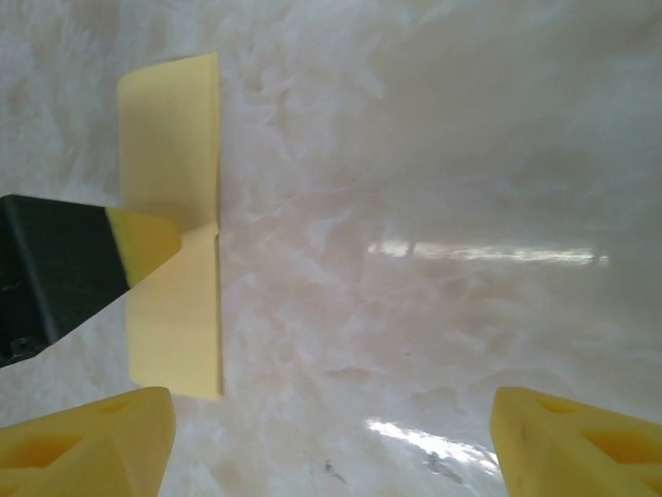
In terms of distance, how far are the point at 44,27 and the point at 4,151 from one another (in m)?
0.148

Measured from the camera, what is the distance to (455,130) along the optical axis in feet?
0.467

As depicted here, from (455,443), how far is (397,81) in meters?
0.136

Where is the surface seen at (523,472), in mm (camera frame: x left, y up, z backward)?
(-38, -43, -79)

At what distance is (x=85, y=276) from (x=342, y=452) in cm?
12.7

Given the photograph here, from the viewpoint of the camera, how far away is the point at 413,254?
0.154 metres

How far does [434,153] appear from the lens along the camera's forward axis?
14.7 centimetres

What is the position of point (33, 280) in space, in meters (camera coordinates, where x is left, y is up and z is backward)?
(0.105, -0.010, -0.142)

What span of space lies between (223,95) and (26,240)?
11.9 cm

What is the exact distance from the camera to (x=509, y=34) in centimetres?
13.1

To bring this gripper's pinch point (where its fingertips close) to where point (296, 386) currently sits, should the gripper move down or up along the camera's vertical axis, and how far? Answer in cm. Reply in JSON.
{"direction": "down", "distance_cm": 2.8}

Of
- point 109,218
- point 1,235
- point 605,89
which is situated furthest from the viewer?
point 109,218

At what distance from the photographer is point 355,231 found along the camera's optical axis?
0.169m

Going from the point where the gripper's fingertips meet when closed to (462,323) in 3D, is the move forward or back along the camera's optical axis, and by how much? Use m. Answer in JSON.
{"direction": "forward", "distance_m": 0.050}

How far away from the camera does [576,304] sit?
123 mm

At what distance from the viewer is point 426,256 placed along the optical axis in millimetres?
151

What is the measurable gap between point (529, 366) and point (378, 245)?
0.068 m

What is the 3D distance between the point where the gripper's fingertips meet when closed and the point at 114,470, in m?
0.045

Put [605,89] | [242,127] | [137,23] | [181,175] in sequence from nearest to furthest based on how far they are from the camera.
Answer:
1. [605,89]
2. [242,127]
3. [181,175]
4. [137,23]

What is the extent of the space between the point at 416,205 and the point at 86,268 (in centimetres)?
12.6

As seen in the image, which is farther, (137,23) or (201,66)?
(137,23)

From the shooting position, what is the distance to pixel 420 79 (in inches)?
5.88

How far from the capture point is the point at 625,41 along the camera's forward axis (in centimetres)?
11.3

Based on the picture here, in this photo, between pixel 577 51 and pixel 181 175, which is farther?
pixel 181 175

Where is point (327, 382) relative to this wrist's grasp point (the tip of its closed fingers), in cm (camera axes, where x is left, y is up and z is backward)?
(0.2, -2.2, -8.7)

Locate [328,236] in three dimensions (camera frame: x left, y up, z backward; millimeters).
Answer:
(1, 7, -177)

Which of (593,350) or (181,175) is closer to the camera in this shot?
(593,350)
